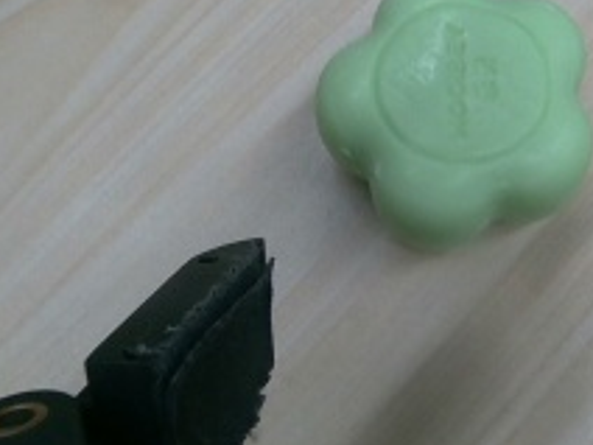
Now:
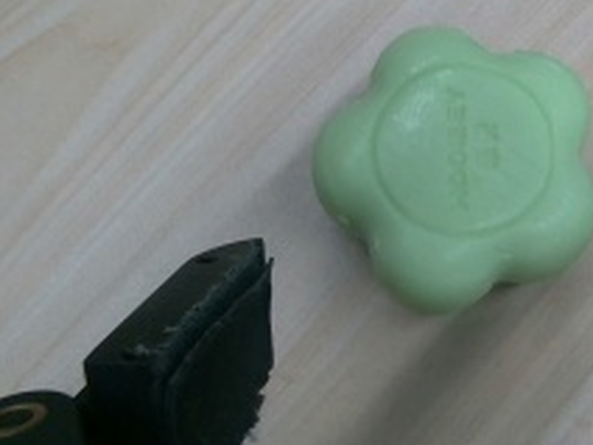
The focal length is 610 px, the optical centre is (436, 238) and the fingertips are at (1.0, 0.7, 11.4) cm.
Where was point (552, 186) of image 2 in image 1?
[548, 118]
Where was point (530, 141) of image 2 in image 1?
[527, 75]
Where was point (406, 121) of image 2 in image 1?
[408, 55]
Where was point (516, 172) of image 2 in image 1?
[513, 103]
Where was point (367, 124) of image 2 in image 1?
[371, 57]
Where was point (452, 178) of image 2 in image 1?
[451, 108]
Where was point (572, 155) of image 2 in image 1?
[567, 90]
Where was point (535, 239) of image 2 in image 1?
[532, 168]
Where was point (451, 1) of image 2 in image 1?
out of view
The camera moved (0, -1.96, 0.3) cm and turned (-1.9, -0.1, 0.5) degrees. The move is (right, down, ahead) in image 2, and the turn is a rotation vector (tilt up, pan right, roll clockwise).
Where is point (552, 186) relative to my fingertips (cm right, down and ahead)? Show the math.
Match in image 1: (548, 118)
Lens distortion: small
Without the rotation = (548, 118) rotated by (1.9, 0.1, -0.5) degrees = (549, 96)
Shift in y = 96 - 186 = -90 px
Pixels from centre = 96 - 238 = -142 px
Depth = (focal length * move down - pixels from centre * move ahead) / shift = (610 * (-1.96) - (-142) * 0.3) / (-90) = (-1195.6 - (-42.6)) / (-90) = -1153 / (-90) = 12.8 cm
Right of the camera = (x - centre x) * depth / focal length = (552 - 436) * 12.8 / 610 = 2.4 cm
Down from the camera = (y - centre y) * depth / focal length = (186 - 238) * 12.8 / 610 = -1.1 cm
Offset = (right, down, depth) - fingertips = (2.4, -1.1, 12.8) - (1.0, 0.7, 11.4) = (1.4, -1.8, 1.4) cm
Between the fingers? no
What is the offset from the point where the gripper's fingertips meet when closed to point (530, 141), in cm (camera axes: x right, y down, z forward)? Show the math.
Match in image 1: (527, 75)
Lens distortion: small
Without the rotation = (527, 75) rotated by (1.9, 0.1, -0.5) degrees = (527, 52)
Shift in y = 52 - 141 = -89 px
Pixels from centre = 52 - 238 = -186 px
Depth = (focal length * move down - pixels from centre * move ahead) / shift = (610 * (-1.96) - (-186) * 0.3) / (-89) = (-1195.6 - (-55.8)) / (-89) = -1139.8 / (-89) = 12.8 cm
Right of the camera = (x - centre x) * depth / focal length = (530 - 436) * 12.8 / 610 = 2.0 cm
Down from the camera = (y - centre y) * depth / focal length = (141 - 238) * 12.8 / 610 = -2.0 cm
Offset = (right, down, depth) - fingertips = (2.0, -2.0, 12.8) - (1.0, 0.7, 11.4) = (1.0, -2.7, 1.4) cm
Between the fingers? no
